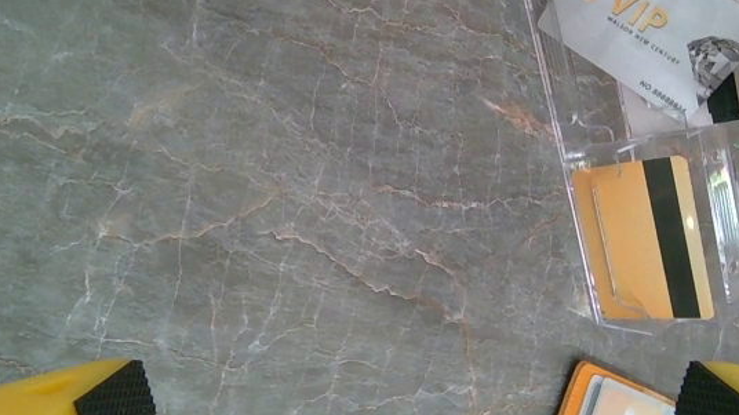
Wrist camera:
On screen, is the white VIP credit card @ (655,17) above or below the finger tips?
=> In the photo, the white VIP credit card @ (655,17) is above the finger tips.
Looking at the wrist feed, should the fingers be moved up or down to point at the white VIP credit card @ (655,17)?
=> Nudge it up.
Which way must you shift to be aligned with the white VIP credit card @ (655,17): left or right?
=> Should be right.
